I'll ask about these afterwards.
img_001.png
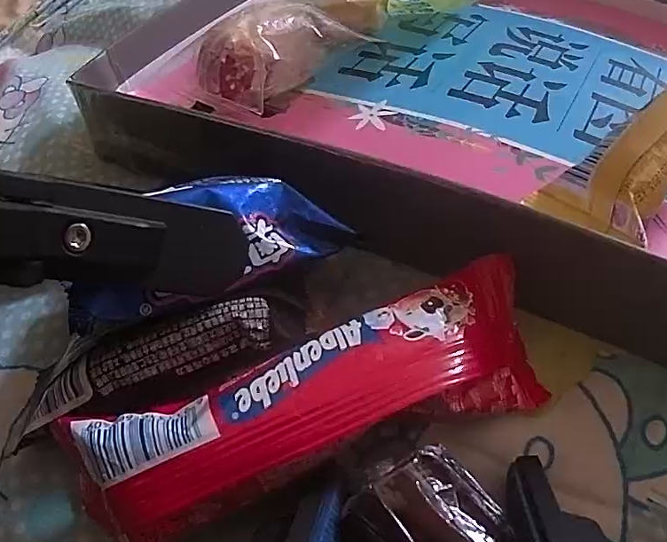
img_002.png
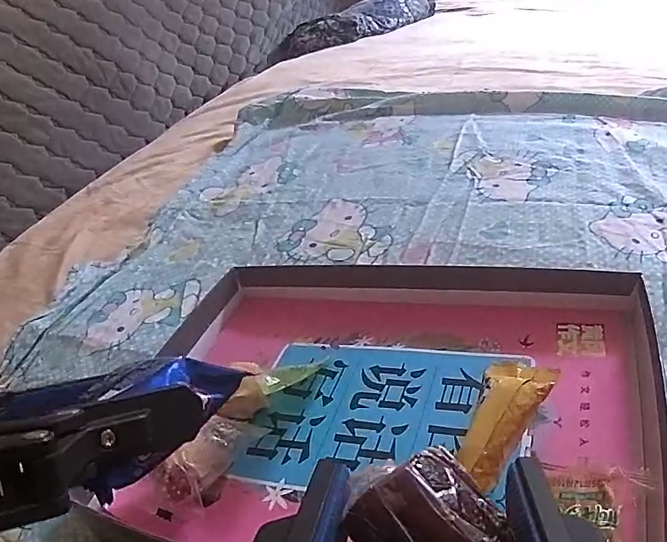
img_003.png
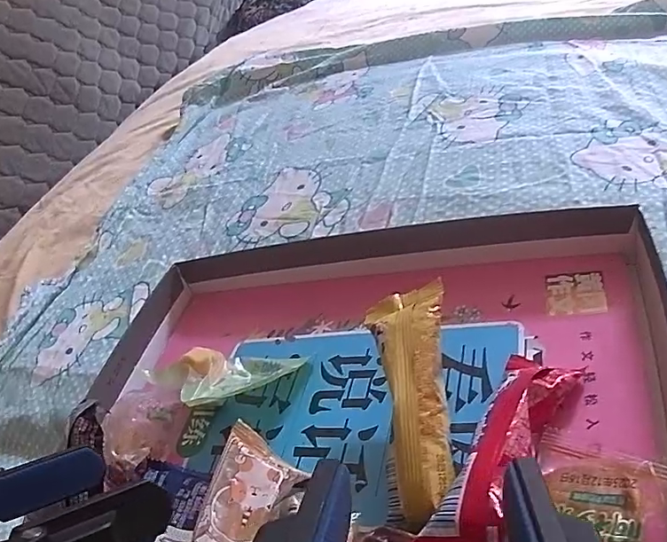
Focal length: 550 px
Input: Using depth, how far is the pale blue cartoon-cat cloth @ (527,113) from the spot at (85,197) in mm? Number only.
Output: 507
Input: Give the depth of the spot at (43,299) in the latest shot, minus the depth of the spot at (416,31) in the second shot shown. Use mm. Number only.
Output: -750
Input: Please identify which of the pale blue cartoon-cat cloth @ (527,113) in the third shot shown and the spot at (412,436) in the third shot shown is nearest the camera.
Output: spot at (412,436) in the third shot shown
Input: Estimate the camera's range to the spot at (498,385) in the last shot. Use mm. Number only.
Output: 233
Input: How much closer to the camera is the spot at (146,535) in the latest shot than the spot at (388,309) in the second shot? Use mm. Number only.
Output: 231
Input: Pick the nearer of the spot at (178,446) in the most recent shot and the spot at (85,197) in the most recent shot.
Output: spot at (178,446) in the most recent shot
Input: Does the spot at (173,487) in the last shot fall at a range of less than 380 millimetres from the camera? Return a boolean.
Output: True
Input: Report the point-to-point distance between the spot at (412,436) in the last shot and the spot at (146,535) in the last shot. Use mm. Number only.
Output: 101
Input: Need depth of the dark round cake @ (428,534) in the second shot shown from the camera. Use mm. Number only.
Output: 91
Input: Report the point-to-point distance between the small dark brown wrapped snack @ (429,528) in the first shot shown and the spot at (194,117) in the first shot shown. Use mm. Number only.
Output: 131
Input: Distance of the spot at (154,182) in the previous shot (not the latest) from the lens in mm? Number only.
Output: 694
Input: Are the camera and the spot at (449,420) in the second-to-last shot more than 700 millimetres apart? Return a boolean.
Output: False
